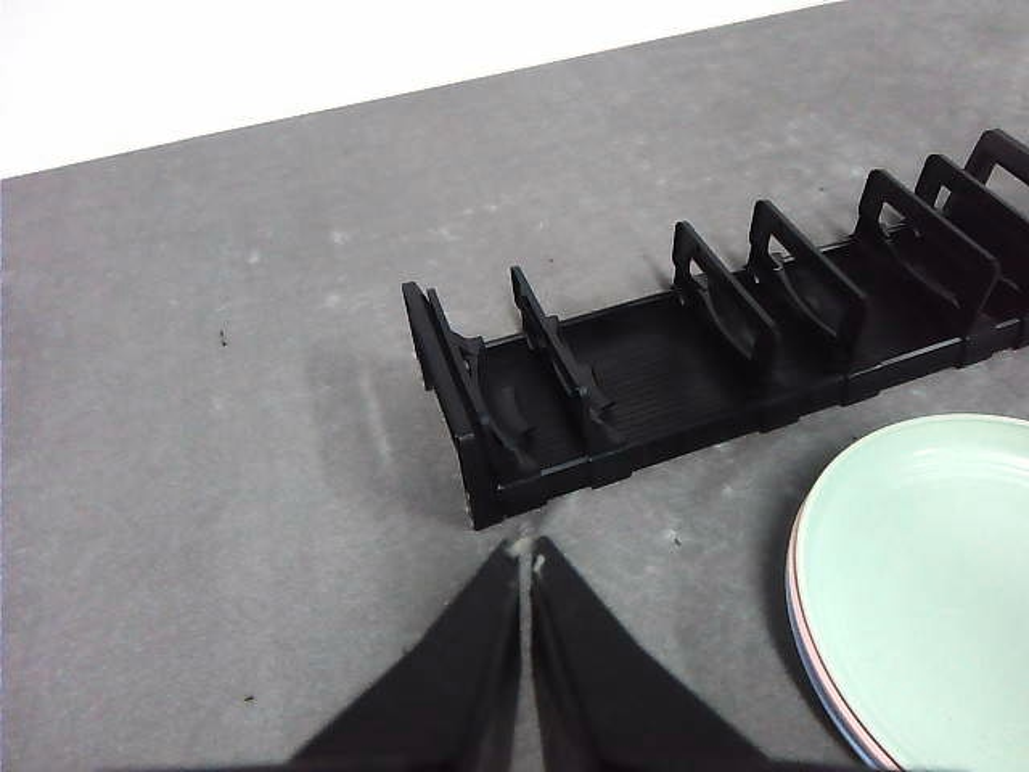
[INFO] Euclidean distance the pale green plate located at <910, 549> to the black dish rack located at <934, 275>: 7.3 in
